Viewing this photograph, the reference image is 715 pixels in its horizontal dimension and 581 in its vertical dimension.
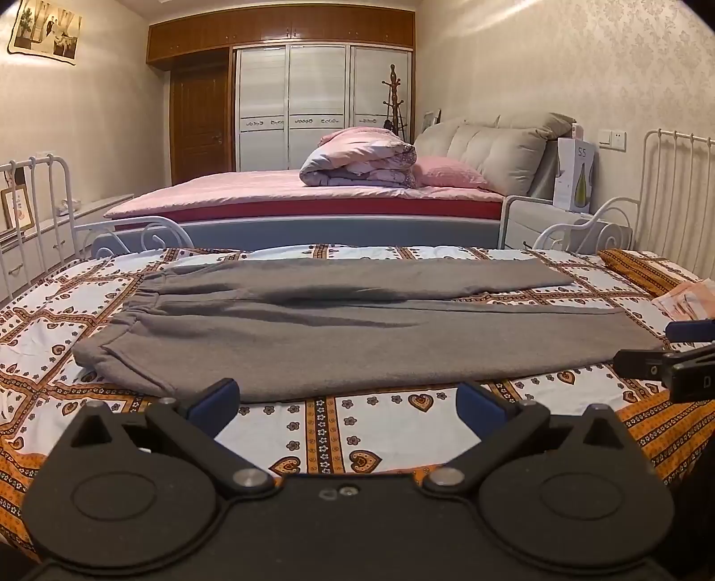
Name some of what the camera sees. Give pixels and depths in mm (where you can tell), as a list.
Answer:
- rolled pink quilt (358, 157): 1429 mm
- folded orange cloth (688, 300)
- wardrobe (322, 103): 3521 mm

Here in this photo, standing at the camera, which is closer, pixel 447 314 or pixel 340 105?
pixel 447 314

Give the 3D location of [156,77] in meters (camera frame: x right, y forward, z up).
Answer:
(-2.613, 3.144, 3.059)

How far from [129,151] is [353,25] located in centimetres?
310.5

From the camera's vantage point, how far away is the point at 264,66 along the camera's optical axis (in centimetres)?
323.2

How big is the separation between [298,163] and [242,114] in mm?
986

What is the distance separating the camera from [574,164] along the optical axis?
114.0cm

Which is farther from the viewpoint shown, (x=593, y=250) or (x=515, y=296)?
(x=593, y=250)

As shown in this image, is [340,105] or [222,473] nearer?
[222,473]

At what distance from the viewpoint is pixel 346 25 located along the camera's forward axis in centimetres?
305.7

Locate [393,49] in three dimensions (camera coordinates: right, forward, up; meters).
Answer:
(0.550, 3.262, 3.208)

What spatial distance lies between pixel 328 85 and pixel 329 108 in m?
0.31

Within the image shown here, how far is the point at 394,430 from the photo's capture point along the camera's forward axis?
293 mm

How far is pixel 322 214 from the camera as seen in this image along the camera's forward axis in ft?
4.49

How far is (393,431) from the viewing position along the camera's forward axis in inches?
11.48

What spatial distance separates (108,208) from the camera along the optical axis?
2.33 metres

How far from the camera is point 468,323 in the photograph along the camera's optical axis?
18.48 inches

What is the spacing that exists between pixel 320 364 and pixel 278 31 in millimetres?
4400
